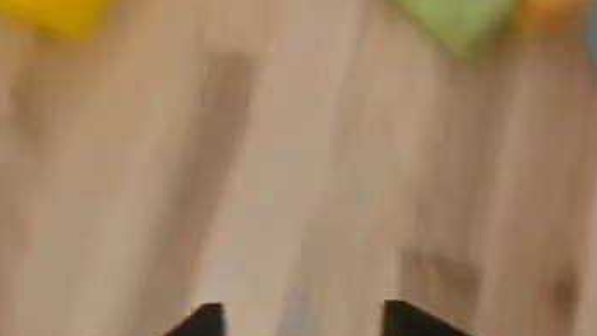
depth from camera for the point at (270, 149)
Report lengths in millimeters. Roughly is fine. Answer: approximately 292 millimetres
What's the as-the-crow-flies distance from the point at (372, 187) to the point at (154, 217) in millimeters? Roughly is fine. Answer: approximately 111 millimetres
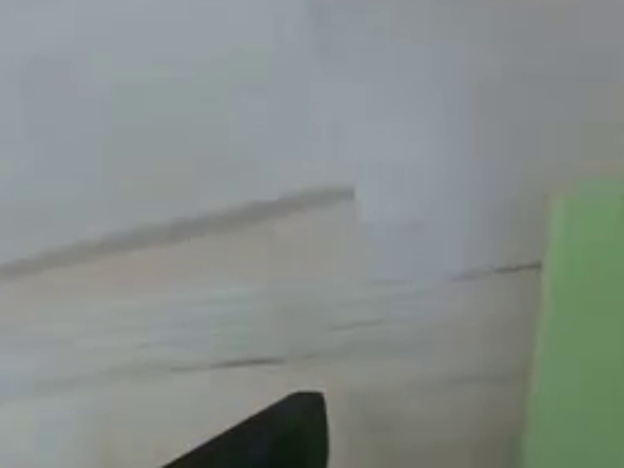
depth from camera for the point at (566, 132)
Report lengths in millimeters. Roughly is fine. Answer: approximately 110 millimetres
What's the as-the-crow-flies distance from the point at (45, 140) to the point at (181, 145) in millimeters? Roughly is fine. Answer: approximately 23 millimetres
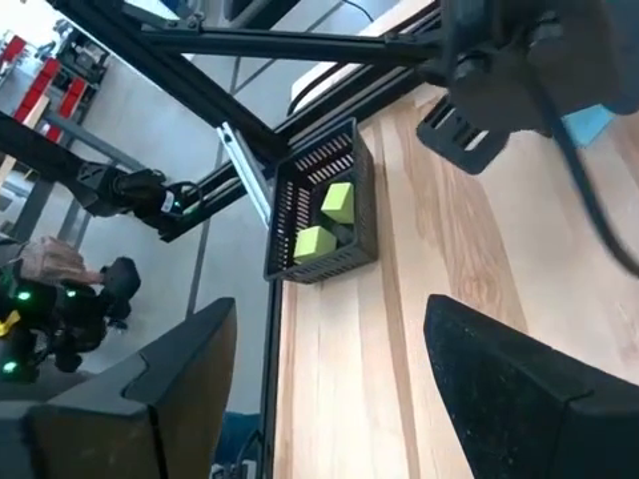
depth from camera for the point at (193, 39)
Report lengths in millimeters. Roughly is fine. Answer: approximately 425 millimetres
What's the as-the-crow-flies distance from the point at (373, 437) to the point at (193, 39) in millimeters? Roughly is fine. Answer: approximately 402 millimetres
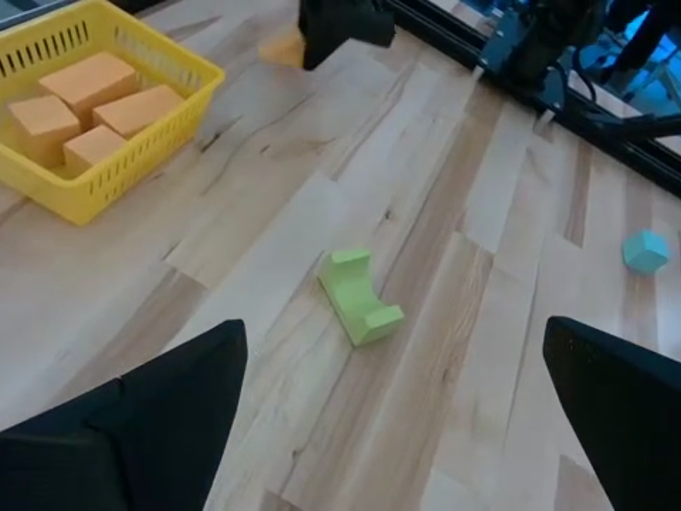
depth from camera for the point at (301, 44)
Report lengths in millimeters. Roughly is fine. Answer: approximately 448 millimetres
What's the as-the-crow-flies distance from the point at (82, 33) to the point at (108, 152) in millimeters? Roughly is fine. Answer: approximately 113 millimetres
